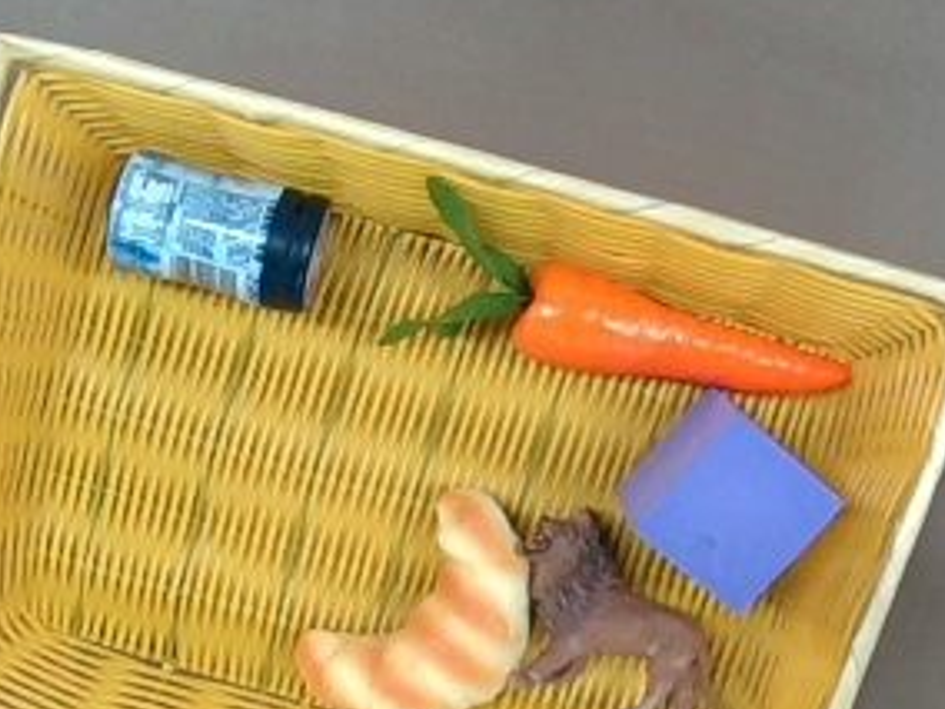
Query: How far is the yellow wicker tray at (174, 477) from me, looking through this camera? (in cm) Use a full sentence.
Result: The range from the camera to the yellow wicker tray at (174, 477) is 56.1 cm.
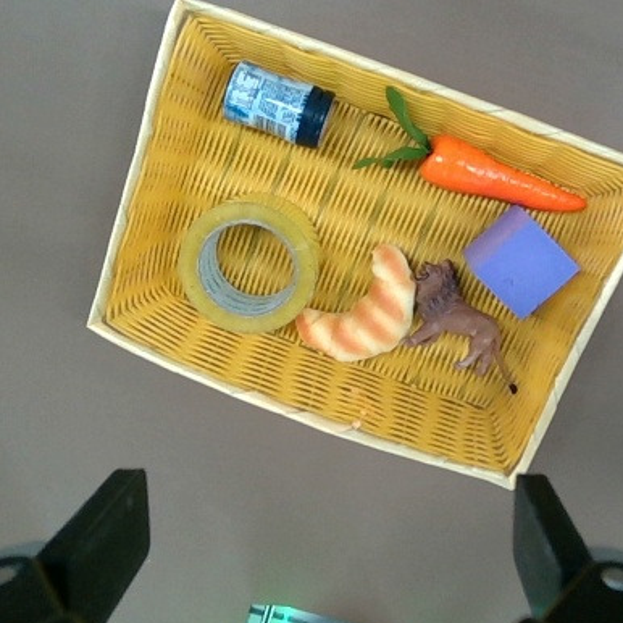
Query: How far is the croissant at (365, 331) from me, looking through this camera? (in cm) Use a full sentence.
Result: The range from the camera to the croissant at (365, 331) is 53.1 cm.
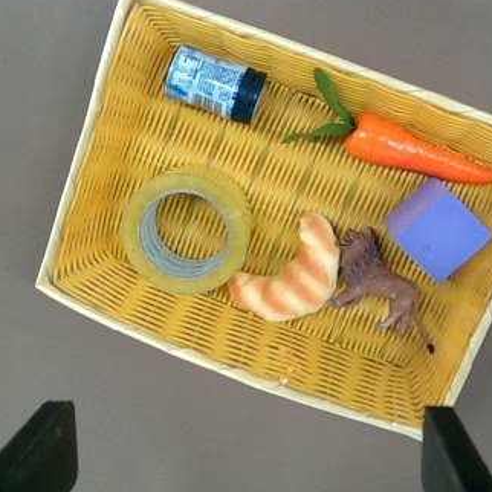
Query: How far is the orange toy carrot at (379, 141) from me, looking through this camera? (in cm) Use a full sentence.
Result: The range from the camera to the orange toy carrot at (379, 141) is 50.8 cm.
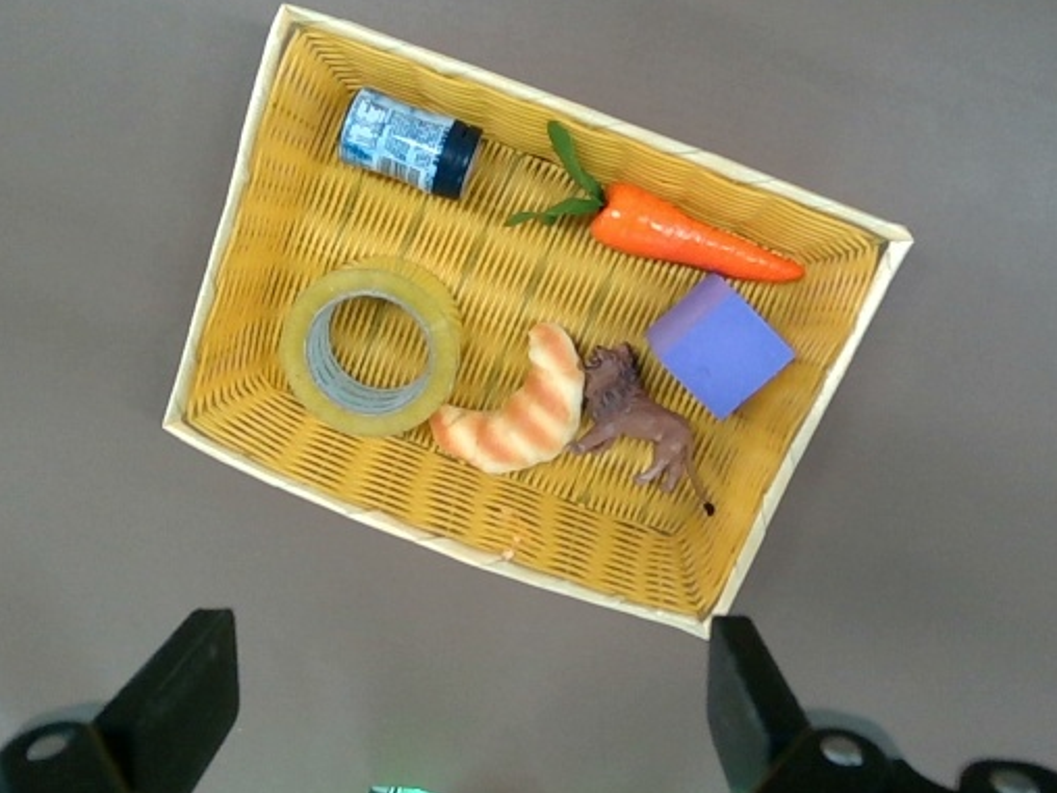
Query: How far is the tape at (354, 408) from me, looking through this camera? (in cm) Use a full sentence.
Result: The range from the camera to the tape at (354, 408) is 51.9 cm.
